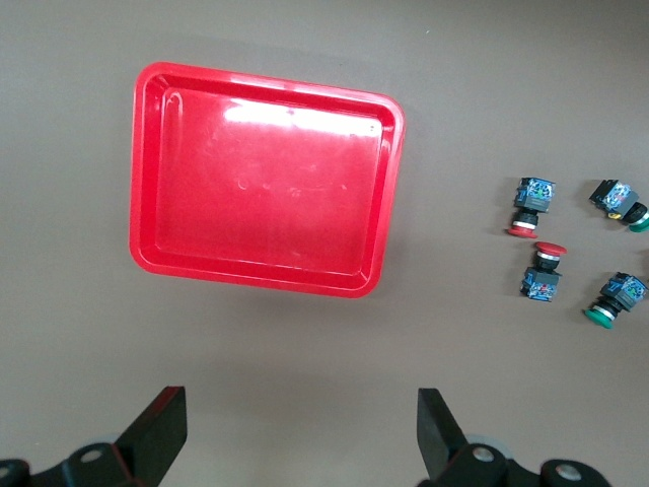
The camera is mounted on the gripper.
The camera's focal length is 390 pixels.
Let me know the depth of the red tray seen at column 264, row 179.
0.524 metres

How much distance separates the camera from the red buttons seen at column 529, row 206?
0.515 metres

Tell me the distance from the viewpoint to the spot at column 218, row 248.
0.542 metres

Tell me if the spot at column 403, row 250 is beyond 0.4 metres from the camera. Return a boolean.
True

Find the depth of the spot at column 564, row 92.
0.511 metres

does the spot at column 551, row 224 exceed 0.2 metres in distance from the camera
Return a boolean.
True

